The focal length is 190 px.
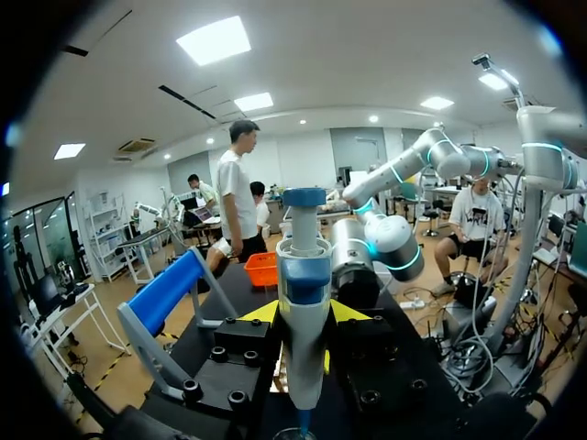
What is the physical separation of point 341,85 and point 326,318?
3.50 metres

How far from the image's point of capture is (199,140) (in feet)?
12.73

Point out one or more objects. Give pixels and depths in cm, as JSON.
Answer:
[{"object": "pipette", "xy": [303, 311], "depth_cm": 8.3}]

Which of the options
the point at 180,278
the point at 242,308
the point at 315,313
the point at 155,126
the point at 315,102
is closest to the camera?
the point at 315,313

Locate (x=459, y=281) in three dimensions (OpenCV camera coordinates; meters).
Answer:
(1.673, 0.559, 1.522)

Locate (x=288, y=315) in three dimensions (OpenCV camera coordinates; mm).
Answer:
(-7, 41, 86)

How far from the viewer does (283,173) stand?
5366mm

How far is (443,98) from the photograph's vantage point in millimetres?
2470

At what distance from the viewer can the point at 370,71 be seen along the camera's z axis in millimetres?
2004

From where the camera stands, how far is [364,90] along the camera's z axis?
2.70 metres

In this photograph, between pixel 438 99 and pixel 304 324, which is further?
pixel 438 99

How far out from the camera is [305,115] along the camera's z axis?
370.3 centimetres

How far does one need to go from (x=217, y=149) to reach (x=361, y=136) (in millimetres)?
4364

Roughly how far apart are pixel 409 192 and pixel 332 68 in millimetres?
2087

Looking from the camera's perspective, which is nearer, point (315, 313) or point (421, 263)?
point (315, 313)

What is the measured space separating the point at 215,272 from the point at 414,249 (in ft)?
9.12

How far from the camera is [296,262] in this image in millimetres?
81

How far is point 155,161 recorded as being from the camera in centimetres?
417.0
